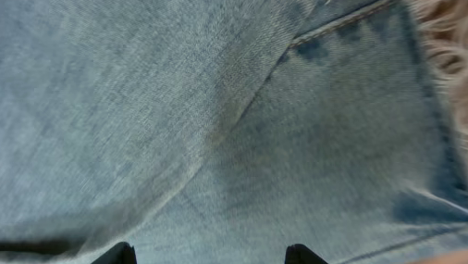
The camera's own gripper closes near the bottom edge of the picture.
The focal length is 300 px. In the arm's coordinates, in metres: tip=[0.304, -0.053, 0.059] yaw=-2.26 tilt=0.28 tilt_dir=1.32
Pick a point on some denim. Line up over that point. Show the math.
Denim: pixel (206, 122)
Spot straight below the gripper: (243, 152)
Gap right in the image: about -0.019 m
Gap up in the image: about 0.014 m
Image right, in the arm's axes = (cos(yaw), sin(yaw)) = (cos(-2.26), sin(-2.26)) = (-0.636, -0.772)
Image up, in the arm's axes = (-sin(yaw), cos(yaw)) = (0.772, -0.636)
Move = gap right * image right + gap up * image up = -0.019 * (-0.636, -0.772) + 0.014 * (0.772, -0.636) = (0.023, 0.006) m
Goal = tip + move = (0.304, -0.053) + (0.023, 0.006) = (0.327, -0.047) m
Distance to move = sqrt(0.023^2 + 0.006^2) = 0.024 m
Lined up before the move (within 0.02 m)? 0.024 >= 0.02, so no
